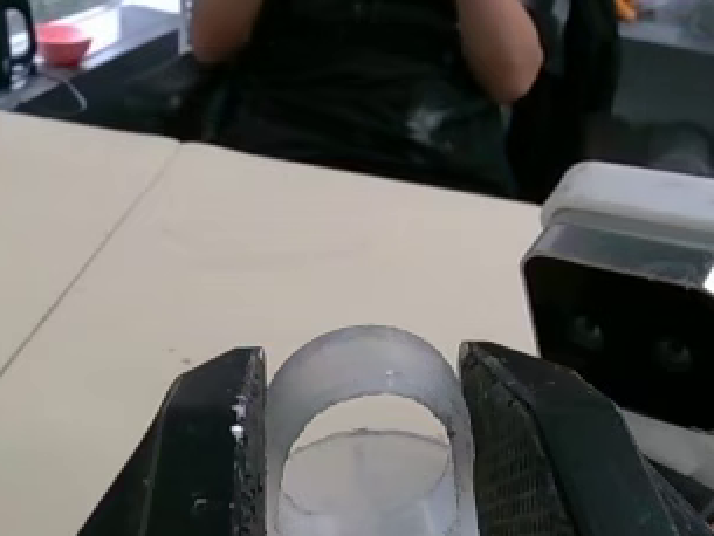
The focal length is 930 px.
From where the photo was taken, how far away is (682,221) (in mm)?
166

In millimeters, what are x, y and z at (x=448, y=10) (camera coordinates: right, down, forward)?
(102, -298, 1099)

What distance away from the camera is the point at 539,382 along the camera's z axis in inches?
3.60

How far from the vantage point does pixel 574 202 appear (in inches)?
6.92

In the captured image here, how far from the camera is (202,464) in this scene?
74 mm

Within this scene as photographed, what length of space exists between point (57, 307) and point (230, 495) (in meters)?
0.448

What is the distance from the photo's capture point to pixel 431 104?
111.1 cm

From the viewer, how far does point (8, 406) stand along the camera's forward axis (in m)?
0.414

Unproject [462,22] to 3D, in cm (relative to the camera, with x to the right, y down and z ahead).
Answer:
(11.7, -28.0, 108.6)

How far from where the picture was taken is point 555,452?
77mm

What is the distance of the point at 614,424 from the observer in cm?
8.2

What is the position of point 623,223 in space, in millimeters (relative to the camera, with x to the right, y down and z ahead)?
(47, -8, 171)

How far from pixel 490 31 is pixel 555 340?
0.946 meters

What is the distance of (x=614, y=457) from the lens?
7.7 cm
